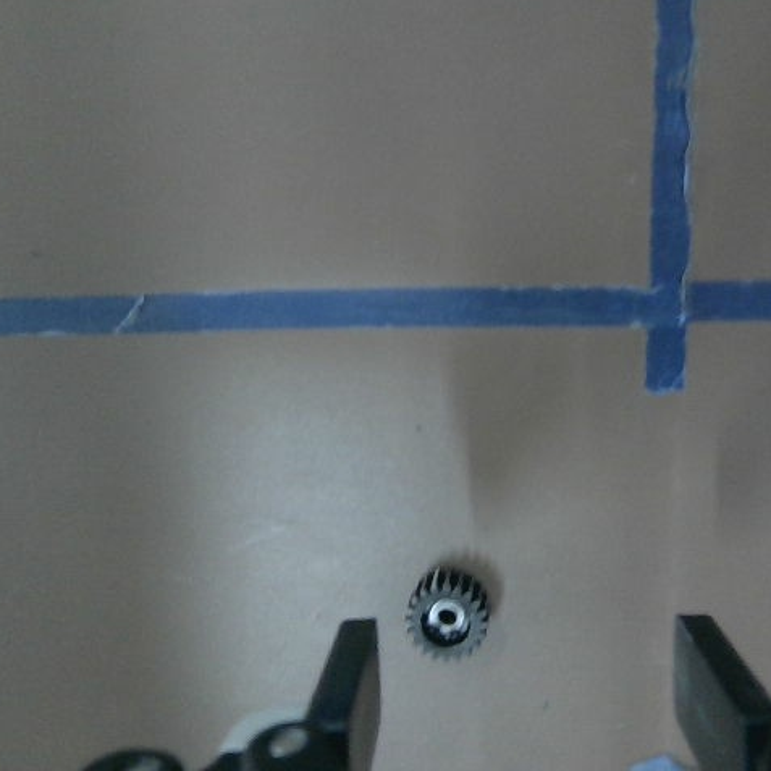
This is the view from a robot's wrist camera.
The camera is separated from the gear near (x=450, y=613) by 20.2 centimeters.
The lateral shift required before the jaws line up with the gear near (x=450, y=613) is 1.7 centimeters to the left.
